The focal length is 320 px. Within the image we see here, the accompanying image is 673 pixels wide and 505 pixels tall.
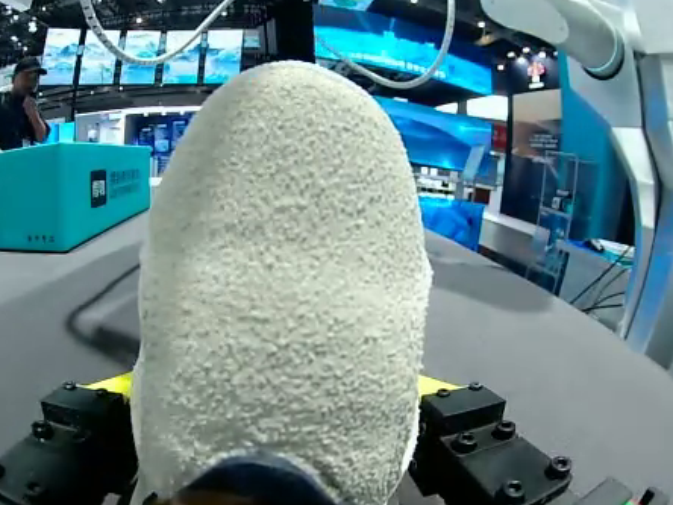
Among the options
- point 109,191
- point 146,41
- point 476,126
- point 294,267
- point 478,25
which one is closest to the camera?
point 294,267

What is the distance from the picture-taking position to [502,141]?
12.453 ft

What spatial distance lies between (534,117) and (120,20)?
610.0cm

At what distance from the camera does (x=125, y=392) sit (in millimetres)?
68

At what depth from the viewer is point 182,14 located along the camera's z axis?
3606 millimetres

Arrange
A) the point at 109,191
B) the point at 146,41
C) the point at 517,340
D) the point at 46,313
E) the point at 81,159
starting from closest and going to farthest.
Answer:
1. the point at 46,313
2. the point at 517,340
3. the point at 81,159
4. the point at 109,191
5. the point at 146,41

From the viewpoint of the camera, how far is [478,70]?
2.96 m

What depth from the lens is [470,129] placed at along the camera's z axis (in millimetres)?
2449

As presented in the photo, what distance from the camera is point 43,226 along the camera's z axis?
27.2 centimetres

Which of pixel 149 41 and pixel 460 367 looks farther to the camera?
pixel 149 41

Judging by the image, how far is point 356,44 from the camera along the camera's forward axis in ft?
9.17

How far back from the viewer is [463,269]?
16.20 inches

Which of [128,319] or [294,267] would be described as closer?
[294,267]

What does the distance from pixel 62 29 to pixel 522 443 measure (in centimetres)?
631.3

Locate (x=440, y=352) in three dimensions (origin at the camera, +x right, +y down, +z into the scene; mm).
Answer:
(73, 68, 207)

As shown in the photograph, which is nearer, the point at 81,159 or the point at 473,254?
the point at 81,159

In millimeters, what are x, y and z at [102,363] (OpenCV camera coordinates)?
(-131, 64, 139)

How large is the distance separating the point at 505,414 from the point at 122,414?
178 mm

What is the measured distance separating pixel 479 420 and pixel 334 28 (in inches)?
138.67

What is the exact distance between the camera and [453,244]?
21.49 inches

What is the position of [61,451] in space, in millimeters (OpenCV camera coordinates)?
(-53, 41, 37)

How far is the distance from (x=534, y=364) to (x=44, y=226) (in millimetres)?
522

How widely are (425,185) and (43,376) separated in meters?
2.84
